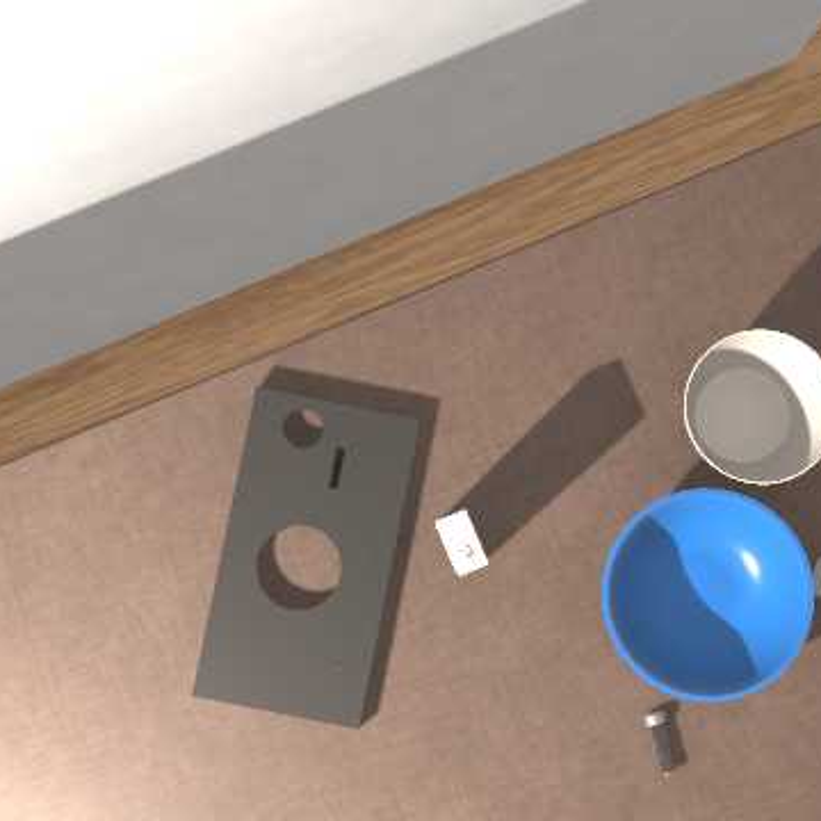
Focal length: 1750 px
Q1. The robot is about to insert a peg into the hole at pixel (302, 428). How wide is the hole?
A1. 0.024 metres

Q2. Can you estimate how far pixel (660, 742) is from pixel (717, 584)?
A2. 0.098 metres

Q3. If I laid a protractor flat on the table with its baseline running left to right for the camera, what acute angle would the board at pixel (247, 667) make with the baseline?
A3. 79 degrees

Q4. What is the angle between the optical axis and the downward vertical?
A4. 5 degrees

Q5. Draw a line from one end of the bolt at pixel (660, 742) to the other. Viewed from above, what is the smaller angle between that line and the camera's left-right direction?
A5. 75 degrees

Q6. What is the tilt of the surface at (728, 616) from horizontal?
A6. 4 degrees

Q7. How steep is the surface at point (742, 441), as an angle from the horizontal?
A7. 0 degrees

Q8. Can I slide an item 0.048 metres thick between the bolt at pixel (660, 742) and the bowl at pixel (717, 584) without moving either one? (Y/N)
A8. N

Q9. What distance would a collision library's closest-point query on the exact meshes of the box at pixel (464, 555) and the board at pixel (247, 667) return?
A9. 0.020 metres

